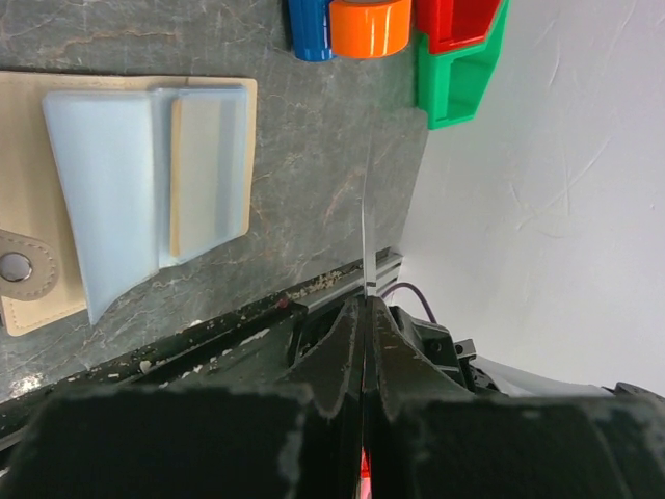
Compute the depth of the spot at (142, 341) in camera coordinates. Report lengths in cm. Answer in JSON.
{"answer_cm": 27.2}

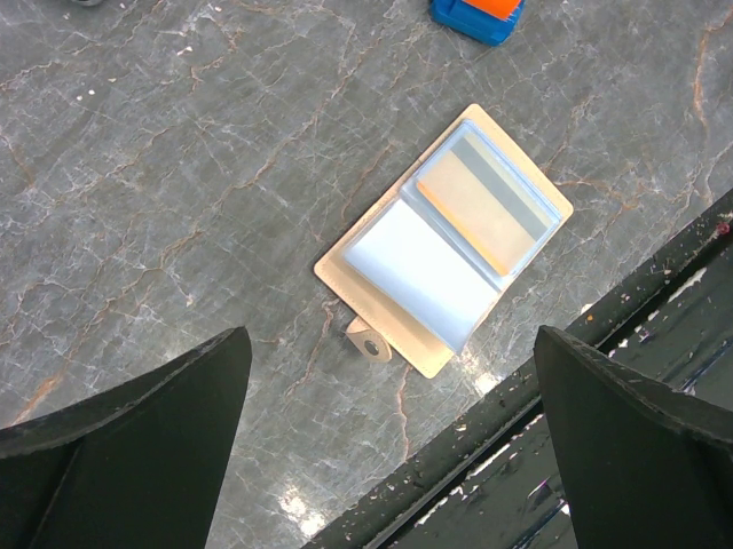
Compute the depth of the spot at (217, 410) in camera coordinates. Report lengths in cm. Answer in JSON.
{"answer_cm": 12.2}

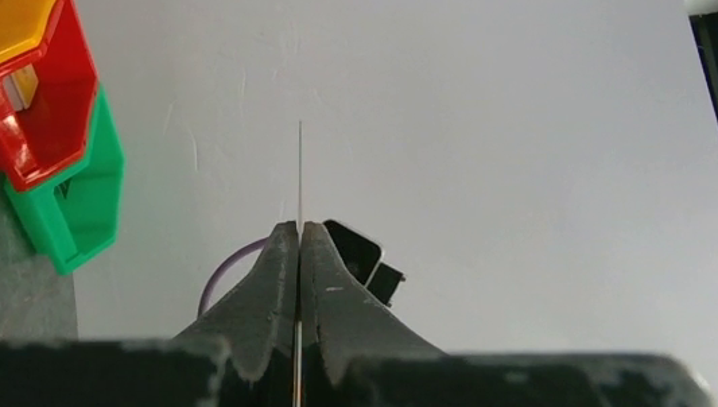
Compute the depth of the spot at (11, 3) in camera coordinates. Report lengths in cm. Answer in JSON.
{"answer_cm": 48.0}

